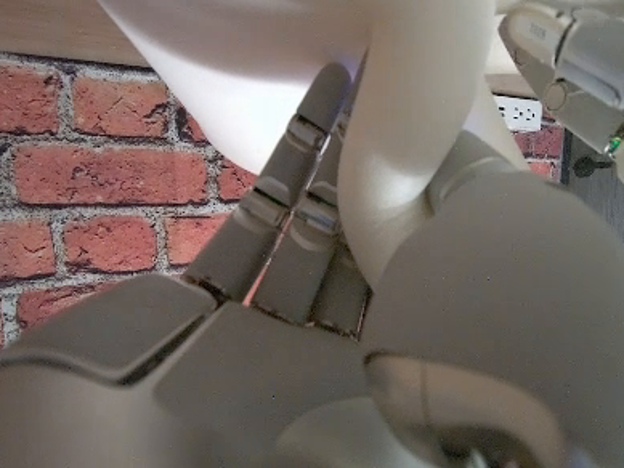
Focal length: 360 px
Give me the range from the camera to the spot at [79, 287]. I need it in inches. Reply in plain English.
Answer: Roughly 17.0 in.
Depth to the spot at [28, 173], please. I need it in inches. Reply in plain English.
Answer: The spot at [28, 173] sits about 16.0 in away.
The spot at [18, 318] is how far from the camera (inches)? Reply in plain English.
Answer: Estimated at 16.4 in.
Give me the range from the camera to the spot at [109, 132]. I need it in inches. Reply in plain English.
Answer: The depth is 16.8 in.
If I'm looking through this camera, how far away is the spot at [81, 210] (inches)? Reply in plain English.
Answer: 16.7 in from the camera.
Distance of the spot at [223, 215] from the lens (inches)? Reply in plain English.
Answer: I'd estimate 18.8 in.
Does the gap between the lens and the spot at [47, 310] exceed 10 in?
Answer: yep
